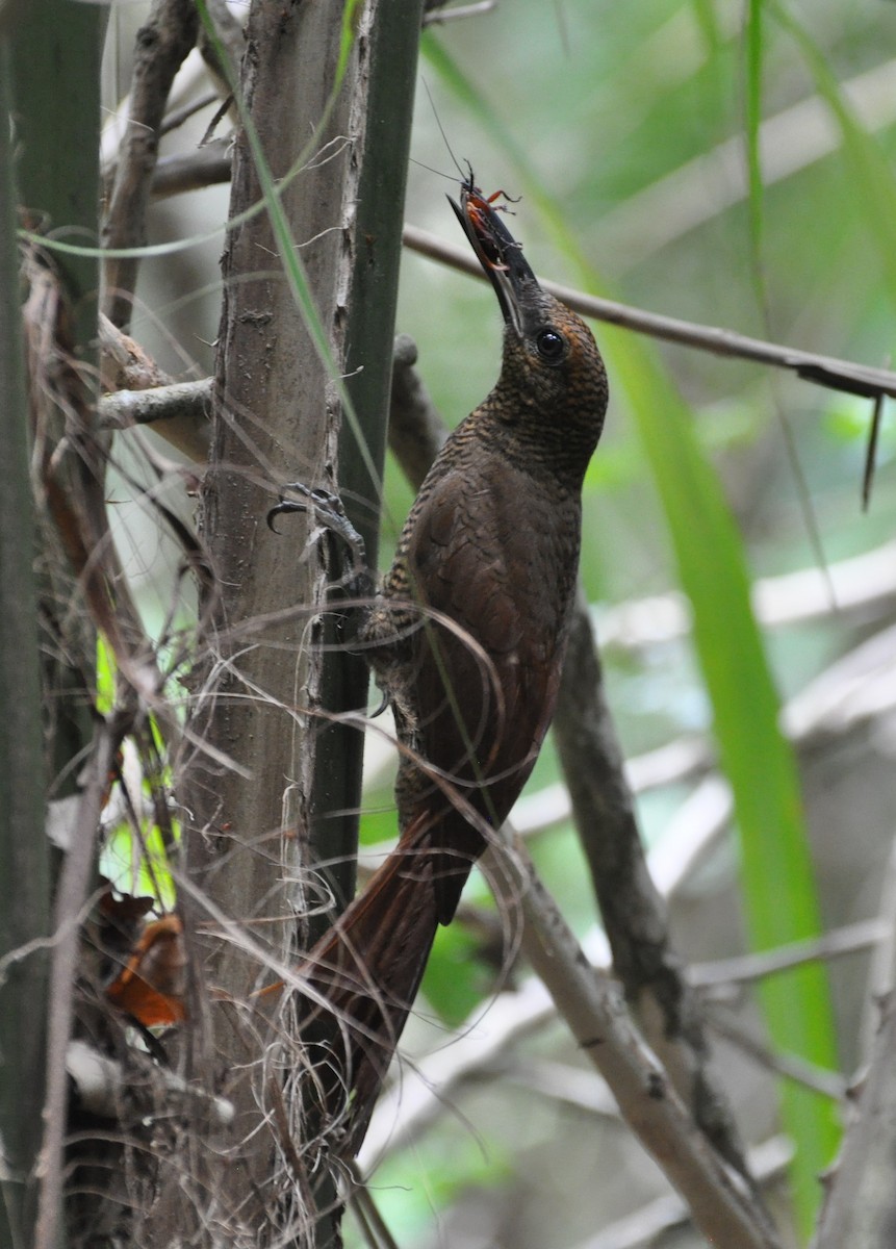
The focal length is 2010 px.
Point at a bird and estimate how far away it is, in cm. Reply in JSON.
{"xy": [463, 664], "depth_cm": 53.4}
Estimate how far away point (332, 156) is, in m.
0.385
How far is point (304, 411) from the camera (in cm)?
38.2
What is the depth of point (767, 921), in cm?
51.1
